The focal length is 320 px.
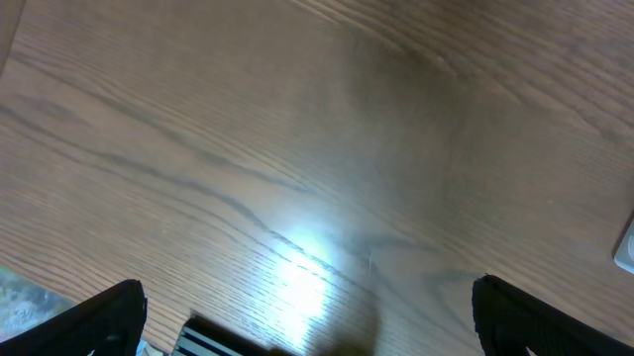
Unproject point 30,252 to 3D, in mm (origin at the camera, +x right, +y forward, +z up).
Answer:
(-379, 417, -97)

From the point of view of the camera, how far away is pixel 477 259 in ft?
1.177

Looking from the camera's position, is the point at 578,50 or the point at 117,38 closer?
the point at 578,50

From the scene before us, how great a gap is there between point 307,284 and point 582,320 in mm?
308

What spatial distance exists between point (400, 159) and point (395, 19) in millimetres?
154

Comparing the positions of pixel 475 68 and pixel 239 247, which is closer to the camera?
pixel 475 68

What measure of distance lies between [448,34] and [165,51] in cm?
32.4

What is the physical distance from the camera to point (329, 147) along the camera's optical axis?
0.367 metres

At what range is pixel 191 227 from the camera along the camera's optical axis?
0.392 meters

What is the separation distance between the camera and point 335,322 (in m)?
0.381

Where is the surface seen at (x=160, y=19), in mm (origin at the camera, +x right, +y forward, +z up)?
(-188, 378, 189)

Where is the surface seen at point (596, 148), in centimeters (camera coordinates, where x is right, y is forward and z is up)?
(29.4, 33.8, 3.2)

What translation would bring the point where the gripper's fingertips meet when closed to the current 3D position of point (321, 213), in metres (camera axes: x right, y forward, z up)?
(0.003, 0.278, -0.006)

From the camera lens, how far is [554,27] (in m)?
0.333

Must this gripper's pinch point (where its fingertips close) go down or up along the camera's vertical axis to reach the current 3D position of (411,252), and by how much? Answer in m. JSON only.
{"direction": "down", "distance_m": 0.051}

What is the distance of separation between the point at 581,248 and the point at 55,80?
0.647m

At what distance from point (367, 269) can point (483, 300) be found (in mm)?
293

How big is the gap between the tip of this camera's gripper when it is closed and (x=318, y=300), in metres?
0.307

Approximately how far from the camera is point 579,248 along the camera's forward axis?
347 millimetres

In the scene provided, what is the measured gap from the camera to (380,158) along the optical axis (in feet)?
1.188

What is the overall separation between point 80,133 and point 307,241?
31.4 centimetres

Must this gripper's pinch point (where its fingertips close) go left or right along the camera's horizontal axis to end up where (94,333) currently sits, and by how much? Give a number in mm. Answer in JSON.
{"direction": "left", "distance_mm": 52}

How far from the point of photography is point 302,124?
0.369 m

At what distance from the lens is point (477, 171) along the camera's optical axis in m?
0.352

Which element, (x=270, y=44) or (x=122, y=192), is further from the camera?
(x=122, y=192)
